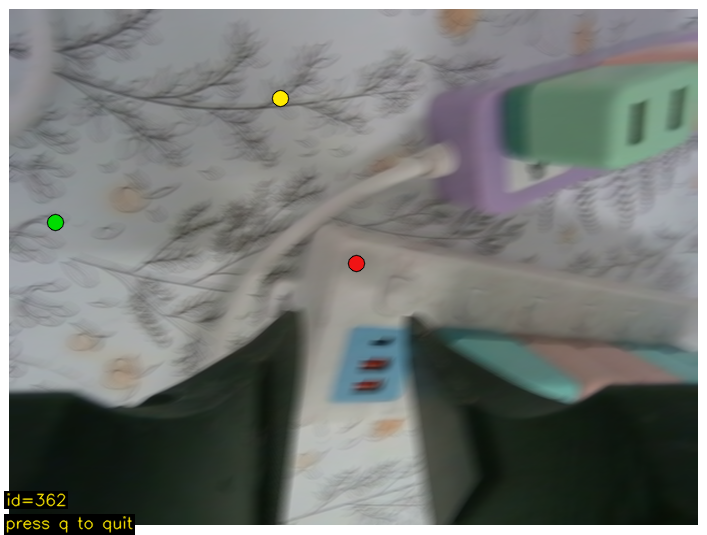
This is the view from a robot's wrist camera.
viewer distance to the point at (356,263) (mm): 154
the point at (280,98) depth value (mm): 152
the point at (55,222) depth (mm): 136
